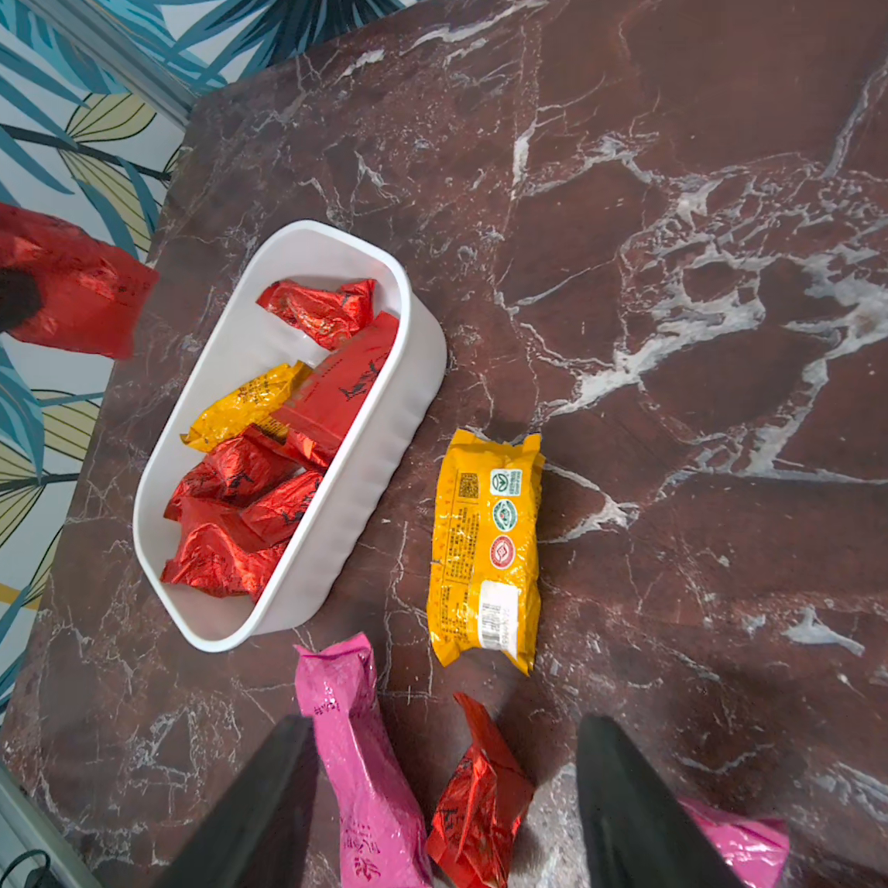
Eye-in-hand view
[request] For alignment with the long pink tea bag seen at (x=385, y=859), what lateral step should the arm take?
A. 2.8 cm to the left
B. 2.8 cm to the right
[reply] A
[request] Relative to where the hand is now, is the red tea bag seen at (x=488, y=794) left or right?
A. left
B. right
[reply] B
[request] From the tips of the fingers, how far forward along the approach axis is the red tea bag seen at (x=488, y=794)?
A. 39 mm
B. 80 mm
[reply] B
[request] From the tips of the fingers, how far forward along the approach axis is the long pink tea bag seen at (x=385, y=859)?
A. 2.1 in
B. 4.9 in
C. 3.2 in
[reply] C
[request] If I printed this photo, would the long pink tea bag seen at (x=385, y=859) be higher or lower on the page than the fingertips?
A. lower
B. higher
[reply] A
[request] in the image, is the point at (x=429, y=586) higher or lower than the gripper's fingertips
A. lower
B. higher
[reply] B
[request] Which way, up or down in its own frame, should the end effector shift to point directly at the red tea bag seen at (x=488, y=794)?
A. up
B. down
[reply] B
